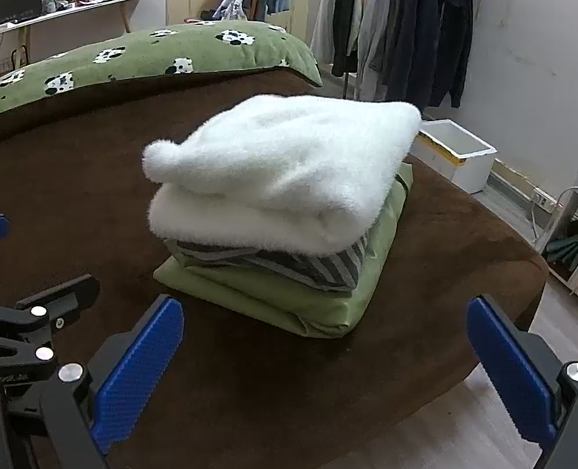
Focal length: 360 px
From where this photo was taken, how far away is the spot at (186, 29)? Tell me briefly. That's 101.3 cm.
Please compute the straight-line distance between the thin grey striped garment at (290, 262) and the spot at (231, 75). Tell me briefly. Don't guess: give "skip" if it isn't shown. About 85.1 cm apart.
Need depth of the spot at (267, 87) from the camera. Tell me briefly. Around 96.5 cm.
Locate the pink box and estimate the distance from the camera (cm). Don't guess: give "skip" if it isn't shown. skip
